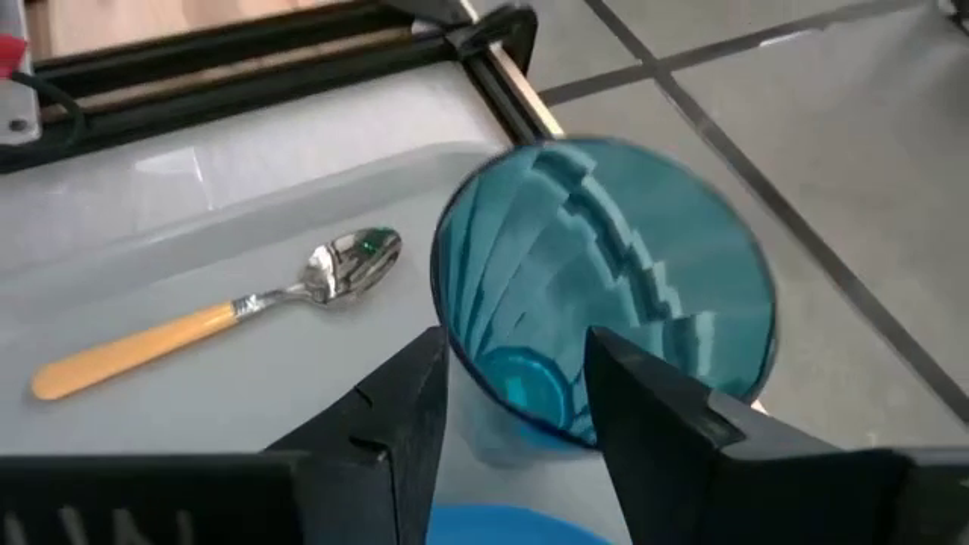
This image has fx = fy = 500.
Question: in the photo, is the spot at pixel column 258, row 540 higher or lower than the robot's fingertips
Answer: lower

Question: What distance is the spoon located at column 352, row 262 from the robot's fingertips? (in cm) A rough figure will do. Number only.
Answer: 19

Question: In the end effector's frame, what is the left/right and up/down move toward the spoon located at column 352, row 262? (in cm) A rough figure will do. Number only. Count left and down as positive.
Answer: (+8, +4)

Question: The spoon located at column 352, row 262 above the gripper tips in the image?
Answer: yes

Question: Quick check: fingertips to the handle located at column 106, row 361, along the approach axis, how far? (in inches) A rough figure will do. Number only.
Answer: 5

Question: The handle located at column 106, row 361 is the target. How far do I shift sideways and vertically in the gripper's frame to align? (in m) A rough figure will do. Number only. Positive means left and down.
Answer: (+0.20, +0.07)

